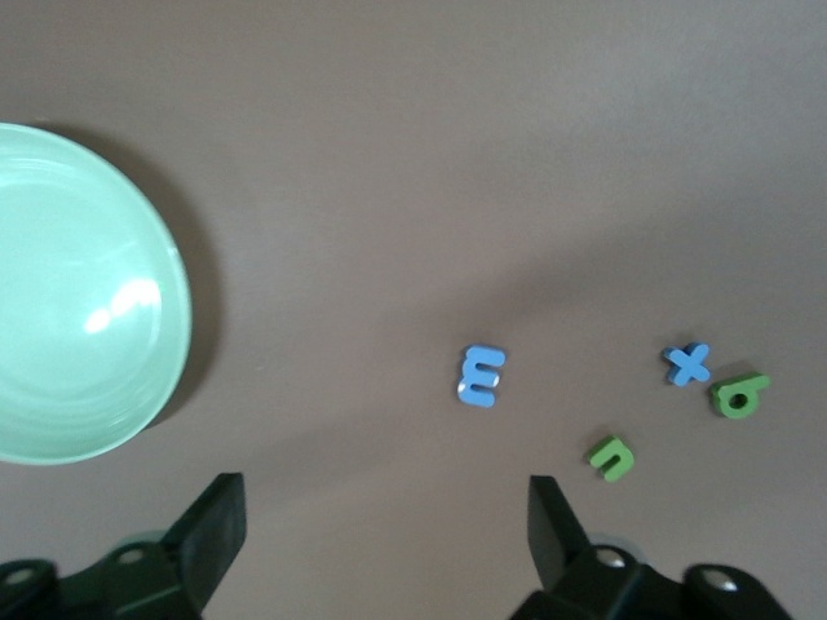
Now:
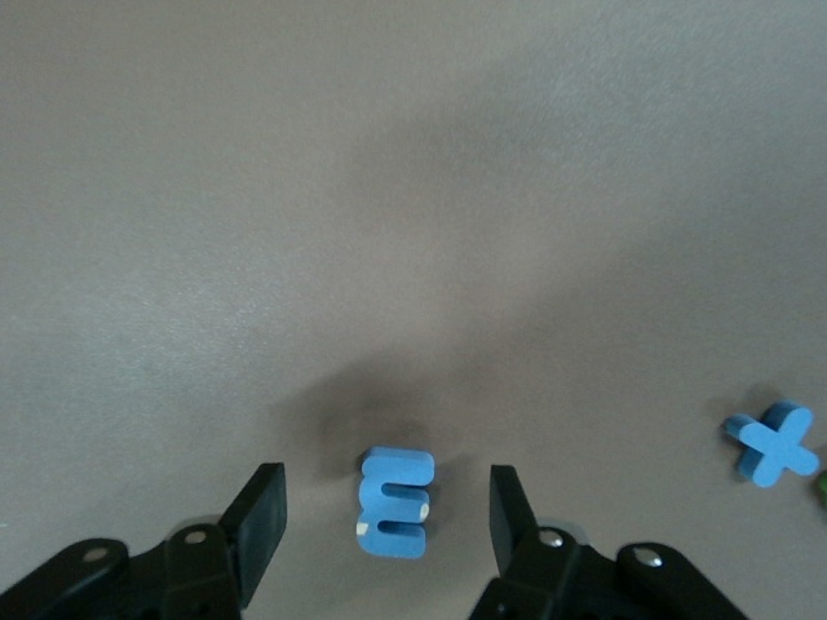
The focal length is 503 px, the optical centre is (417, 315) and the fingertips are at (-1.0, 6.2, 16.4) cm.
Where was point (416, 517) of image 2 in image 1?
[491, 383]
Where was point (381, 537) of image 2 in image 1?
[471, 393]
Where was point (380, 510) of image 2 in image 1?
[473, 377]
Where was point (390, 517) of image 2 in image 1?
[478, 382]
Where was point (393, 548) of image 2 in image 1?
[477, 400]
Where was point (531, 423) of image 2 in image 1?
[557, 338]
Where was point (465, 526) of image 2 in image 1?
[516, 393]
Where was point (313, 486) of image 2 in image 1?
[432, 363]
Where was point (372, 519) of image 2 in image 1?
[468, 382]
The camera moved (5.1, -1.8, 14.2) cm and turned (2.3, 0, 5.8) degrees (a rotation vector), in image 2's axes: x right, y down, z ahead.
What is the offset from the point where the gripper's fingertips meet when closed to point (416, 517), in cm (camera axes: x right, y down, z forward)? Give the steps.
In image 1: (491, 383)
Lens distortion: small
With the camera's turn undone = (491, 383) rotated by (-2.3, 0, -5.8) degrees = (499, 396)
Disparity in y = 396 - 517 = -121 px
Pixels from centre = 396 - 315 = 81 px
Depth = (focal length · move down - pixels from centre · move ahead) / disparity = (503 · (-1.8) - 81 · 14.2) / (-121) = (-905.4 - 1150.2) / (-121) = -2055.6 / (-121) = 17.0 cm
Right of the camera = (x - centre x) · depth / focal length = (416 - 417) · 17.0 / 503 = 0.0 cm
Down from the camera = (y - centre y) · depth / focal length = (517 - 315) · 17.0 / 503 = 6.8 cm
Offset = (right, down, depth) - fingertips = (0.0, 6.8, 17.0) - (-1.0, 6.2, 16.4) = (1.0, 0.6, 0.6) cm
Between the fingers? maybe
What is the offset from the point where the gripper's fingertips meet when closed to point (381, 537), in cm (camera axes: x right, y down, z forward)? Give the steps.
In image 1: (471, 393)
Lens distortion: small
With the camera's turn undone = (471, 393) rotated by (-2.3, 0, -5.8) degrees = (480, 408)
Disparity in y = 408 - 537 = -129 px
Pixels from centre = 408 - 315 = 93 px
Depth = (focal length · move down - pixels from centre · move ahead) / disparity = (503 · (-1.8) - 93 · 14.2) / (-129) = (-905.4 - 1320.6) / (-129) = -2226 / (-129) = 17.3 cm
Right of the camera = (x - centre x) · depth / focal length = (381 - 417) · 17.3 / 503 = -1.2 cm
Down from the camera = (y - centre y) · depth / focal length = (537 - 315) · 17.3 / 503 = 7.6 cm
Offset = (right, down, depth) - fingertips = (-1.2, 7.6, 17.3) - (-1.0, 6.2, 16.4) = (-0.2, 1.4, 0.9) cm
Between the fingers? maybe
